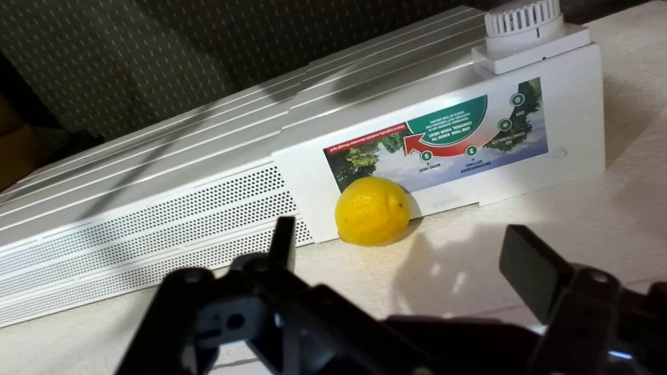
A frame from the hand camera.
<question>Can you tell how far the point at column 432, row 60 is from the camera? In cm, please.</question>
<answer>about 45.6 cm</answer>
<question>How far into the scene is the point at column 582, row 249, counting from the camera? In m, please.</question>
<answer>about 0.309 m</answer>
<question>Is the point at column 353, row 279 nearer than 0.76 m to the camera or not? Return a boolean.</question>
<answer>true</answer>
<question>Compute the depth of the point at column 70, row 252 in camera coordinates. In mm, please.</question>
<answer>about 460 mm</answer>
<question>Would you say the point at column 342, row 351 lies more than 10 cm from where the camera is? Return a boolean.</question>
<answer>false</answer>
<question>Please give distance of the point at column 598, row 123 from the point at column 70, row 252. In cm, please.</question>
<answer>about 58.4 cm</answer>
